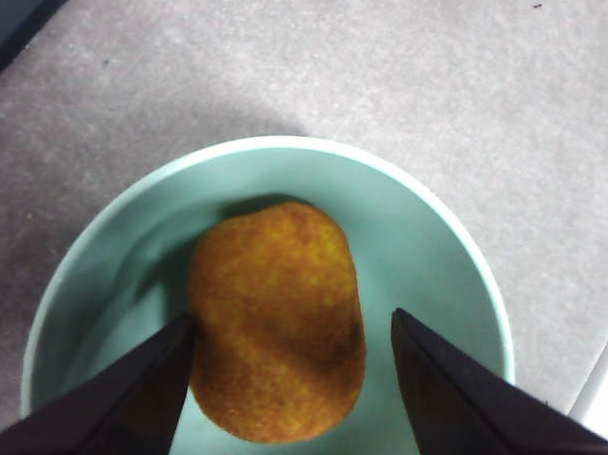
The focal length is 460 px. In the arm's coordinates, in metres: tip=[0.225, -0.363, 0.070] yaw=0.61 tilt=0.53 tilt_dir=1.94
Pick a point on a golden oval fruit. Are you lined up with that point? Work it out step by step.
Golden oval fruit: pixel (274, 318)
Spot straight below the gripper: (298, 324)
Offset right in the picture ≈ -0.006 m
Offset up in the picture ≈ 0.002 m
Picture right, in the arm's axes = (cos(yaw), sin(yaw)) = (cos(0.61), sin(0.61)) = (0.820, 0.573)
Picture up, in the arm's axes = (-sin(yaw), cos(yaw)) = (-0.573, 0.820)
Move = offset right * picture right + offset up * picture up = -0.006 * (0.820, 0.573) + 0.002 * (-0.573, 0.820) = (-0.006, -0.002) m
New position = tip + move = (0.225, -0.363) + (-0.006, -0.002) = (0.219, -0.365) m
Length of the move = sqrt((-0.006)^2 + (-0.002)^2) = 0.006 m
Lined up (within 0.02 m)? 0.006 < 0.02, so yes
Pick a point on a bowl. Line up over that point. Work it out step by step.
Bowl: pixel (447, 264)
Spot straight below the gripper: (298, 324)
Offset right in the picture ≈ 0.044 m
Offset up in the picture ≈ 0.016 m
Picture right, in the arm's axes = (cos(yaw), sin(yaw)) = (cos(0.61), sin(0.61)) = (0.820, 0.573)
Picture up, in the arm's axes = (-sin(yaw), cos(yaw)) = (-0.573, 0.820)
Move = offset right * picture right + offset up * picture up = 0.044 * (0.820, 0.573) + 0.016 * (-0.573, 0.820) = (0.027, 0.038) m
New position = tip + move = (0.225, -0.363) + (0.027, 0.038) = (0.252, -0.325) m
Length of the move = sqrt(0.027^2 + 0.038^2) = 0.047 m
Lined up before moving (within 0.02 m)? 0.047 >= 0.02, so no
